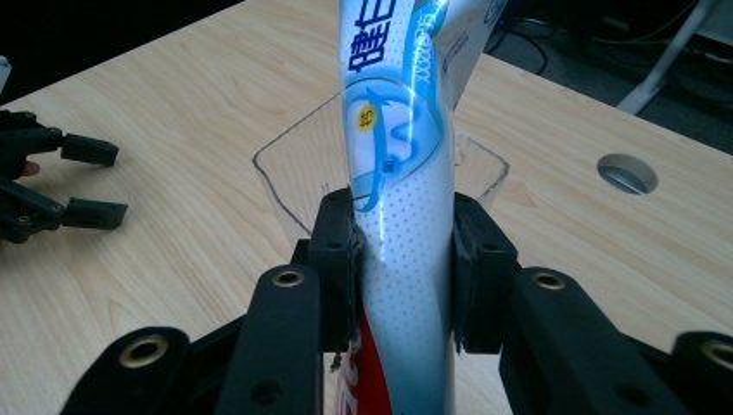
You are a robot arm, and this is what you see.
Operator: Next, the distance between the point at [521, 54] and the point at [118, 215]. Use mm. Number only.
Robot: 1720
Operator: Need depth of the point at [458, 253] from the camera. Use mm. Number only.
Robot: 83
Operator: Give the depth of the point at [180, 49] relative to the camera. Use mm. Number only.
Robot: 475
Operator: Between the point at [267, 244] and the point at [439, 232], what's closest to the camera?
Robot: point at [439, 232]
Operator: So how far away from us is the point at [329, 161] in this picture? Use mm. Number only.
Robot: 254
